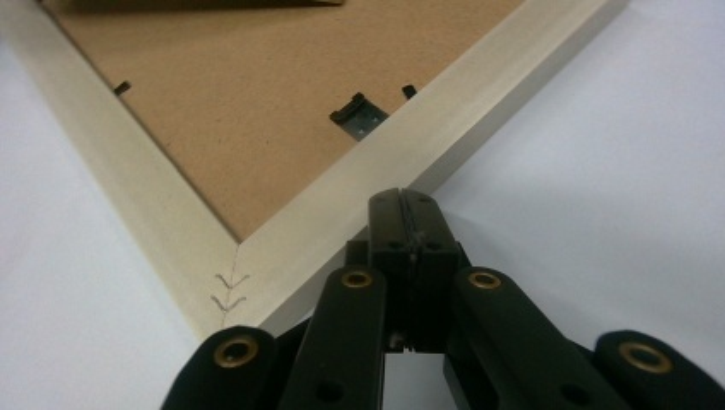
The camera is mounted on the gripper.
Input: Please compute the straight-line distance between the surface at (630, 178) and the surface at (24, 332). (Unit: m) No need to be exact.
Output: 0.21 meters.
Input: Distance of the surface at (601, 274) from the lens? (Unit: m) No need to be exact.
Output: 0.11 meters.
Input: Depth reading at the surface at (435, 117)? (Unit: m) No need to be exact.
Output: 0.13 meters.
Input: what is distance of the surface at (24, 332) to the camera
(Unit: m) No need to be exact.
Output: 0.12 meters.
